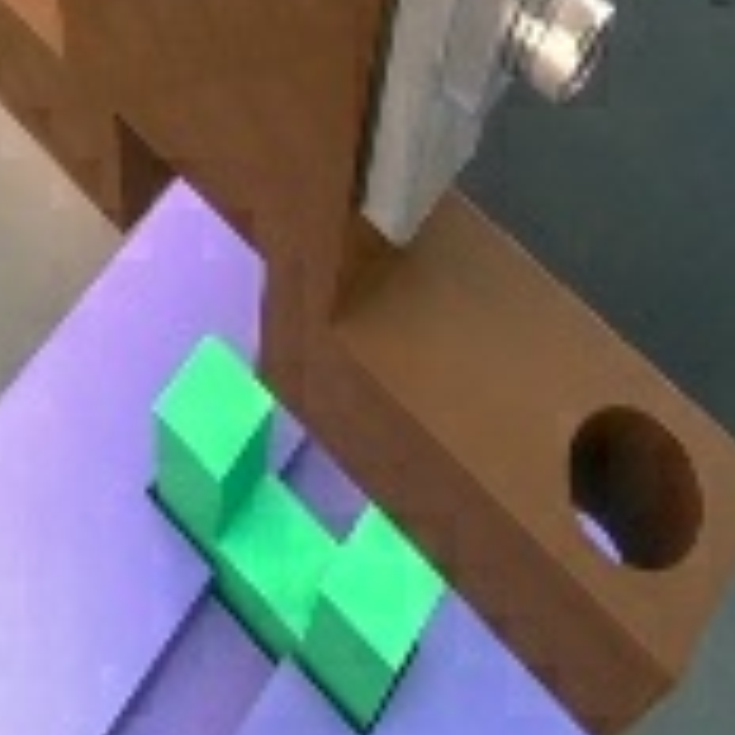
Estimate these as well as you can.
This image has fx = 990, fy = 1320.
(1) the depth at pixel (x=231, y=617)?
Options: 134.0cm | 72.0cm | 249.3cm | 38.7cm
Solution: 38.7cm
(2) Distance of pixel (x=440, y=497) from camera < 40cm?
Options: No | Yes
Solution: Yes
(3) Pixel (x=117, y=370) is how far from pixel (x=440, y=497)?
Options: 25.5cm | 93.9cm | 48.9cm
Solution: 25.5cm
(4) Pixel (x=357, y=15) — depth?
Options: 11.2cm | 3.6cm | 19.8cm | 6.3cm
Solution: 11.2cm
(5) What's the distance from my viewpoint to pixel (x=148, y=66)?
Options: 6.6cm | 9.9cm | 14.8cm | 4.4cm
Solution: 14.8cm
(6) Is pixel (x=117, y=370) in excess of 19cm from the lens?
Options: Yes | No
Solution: Yes
